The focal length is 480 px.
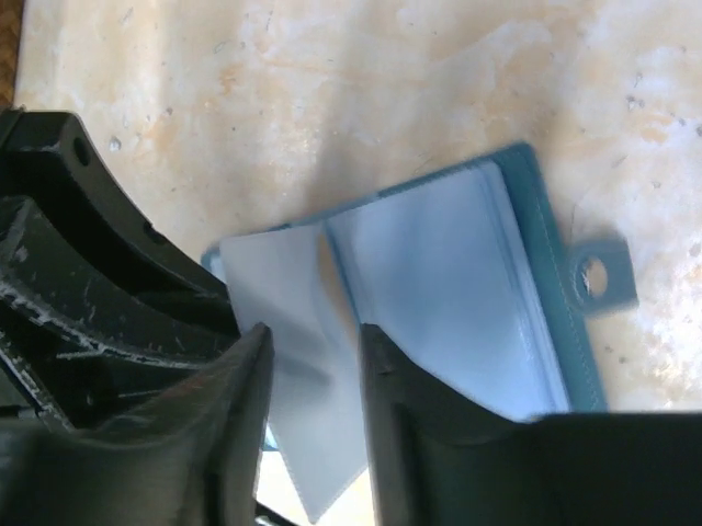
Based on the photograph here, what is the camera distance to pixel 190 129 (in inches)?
8.89

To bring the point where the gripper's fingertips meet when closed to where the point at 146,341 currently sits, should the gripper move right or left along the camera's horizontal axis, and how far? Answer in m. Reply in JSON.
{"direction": "left", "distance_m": 0.041}

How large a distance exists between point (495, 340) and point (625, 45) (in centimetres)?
10.4

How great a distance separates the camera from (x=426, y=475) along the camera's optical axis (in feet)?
0.210

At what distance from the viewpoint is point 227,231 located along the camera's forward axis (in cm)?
22.7

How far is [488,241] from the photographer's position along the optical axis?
174 millimetres

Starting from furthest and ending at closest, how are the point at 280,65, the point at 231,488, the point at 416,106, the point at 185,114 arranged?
the point at 185,114
the point at 280,65
the point at 416,106
the point at 231,488

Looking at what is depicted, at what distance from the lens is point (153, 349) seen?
0.389 ft

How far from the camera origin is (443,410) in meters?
0.080

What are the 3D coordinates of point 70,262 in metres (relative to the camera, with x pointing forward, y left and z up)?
(0.103, 0.063, 0.000)

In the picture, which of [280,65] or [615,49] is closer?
[615,49]

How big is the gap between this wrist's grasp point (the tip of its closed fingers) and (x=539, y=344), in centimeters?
8.1

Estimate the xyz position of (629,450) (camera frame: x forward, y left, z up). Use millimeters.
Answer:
(34, -19, -13)

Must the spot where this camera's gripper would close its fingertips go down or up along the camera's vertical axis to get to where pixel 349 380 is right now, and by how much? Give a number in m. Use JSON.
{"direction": "down", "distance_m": 0.024}

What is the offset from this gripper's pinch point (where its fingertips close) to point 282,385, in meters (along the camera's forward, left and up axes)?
(0.005, 0.012, -0.018)

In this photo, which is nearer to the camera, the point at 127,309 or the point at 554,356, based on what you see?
the point at 127,309

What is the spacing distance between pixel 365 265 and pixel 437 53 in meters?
0.084

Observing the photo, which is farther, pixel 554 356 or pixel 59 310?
pixel 554 356

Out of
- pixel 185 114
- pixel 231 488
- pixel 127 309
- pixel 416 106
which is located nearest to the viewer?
pixel 231 488

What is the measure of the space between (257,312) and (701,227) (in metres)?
0.140

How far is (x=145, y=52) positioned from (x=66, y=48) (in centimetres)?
6.1

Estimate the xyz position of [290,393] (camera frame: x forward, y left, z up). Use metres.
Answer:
(0.156, 0.020, -0.043)

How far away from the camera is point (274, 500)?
0.798 feet

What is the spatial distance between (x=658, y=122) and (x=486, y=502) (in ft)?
0.472

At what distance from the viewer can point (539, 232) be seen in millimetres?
168

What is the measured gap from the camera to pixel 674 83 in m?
0.146

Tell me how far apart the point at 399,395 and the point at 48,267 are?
0.250 feet
